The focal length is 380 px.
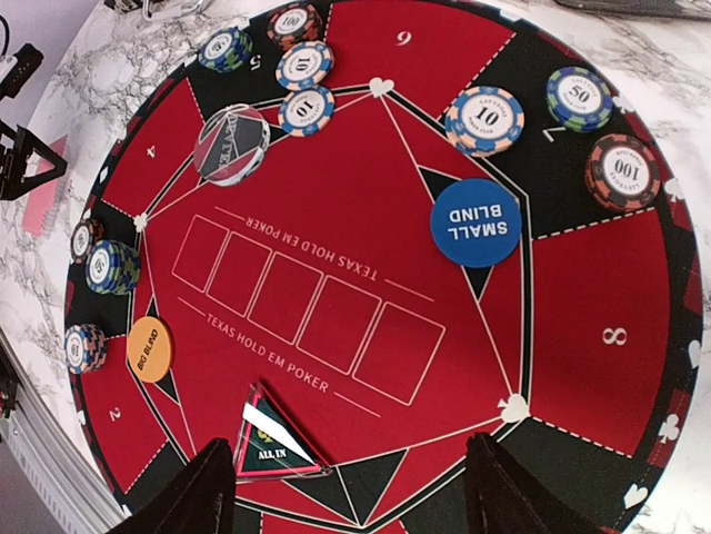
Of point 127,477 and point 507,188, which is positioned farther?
point 127,477

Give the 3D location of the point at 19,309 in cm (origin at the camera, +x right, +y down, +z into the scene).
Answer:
(-39.4, 5.5, 34.4)

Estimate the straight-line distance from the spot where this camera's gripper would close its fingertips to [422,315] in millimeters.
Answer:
113

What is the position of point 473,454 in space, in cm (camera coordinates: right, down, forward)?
(3.3, 4.9, 8.8)

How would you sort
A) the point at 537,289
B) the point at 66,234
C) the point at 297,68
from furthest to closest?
the point at 66,234, the point at 297,68, the point at 537,289

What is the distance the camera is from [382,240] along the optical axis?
210 mm

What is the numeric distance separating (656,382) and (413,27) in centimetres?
26.5

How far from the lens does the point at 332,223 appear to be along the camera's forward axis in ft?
0.727

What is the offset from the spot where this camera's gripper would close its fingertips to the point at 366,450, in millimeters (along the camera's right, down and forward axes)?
(10, 50, 100)

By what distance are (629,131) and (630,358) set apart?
12.8 cm

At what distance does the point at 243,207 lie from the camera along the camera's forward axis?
24.4cm

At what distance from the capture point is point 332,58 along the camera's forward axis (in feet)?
0.761

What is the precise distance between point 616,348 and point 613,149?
4.00 inches

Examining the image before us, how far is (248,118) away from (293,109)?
3.4 cm

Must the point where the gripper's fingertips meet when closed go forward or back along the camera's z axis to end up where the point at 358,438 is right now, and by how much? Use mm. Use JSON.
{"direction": "forward", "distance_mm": 102}

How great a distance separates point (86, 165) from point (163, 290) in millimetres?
199

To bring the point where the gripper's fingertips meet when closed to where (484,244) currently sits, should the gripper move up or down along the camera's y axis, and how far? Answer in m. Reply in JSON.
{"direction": "up", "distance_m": 0.062}

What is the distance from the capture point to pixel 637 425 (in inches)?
5.84

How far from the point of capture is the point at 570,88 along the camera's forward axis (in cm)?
17.8

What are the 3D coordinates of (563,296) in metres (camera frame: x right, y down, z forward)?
(0.111, 0.016, 0.174)

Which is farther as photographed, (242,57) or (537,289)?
(242,57)

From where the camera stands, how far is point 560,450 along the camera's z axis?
160 millimetres

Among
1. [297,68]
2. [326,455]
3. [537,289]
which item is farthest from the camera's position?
[297,68]

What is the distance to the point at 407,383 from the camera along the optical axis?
0.193m

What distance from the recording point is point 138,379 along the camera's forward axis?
253mm

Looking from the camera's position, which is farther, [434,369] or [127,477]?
[127,477]

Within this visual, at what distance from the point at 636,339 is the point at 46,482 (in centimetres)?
54.8
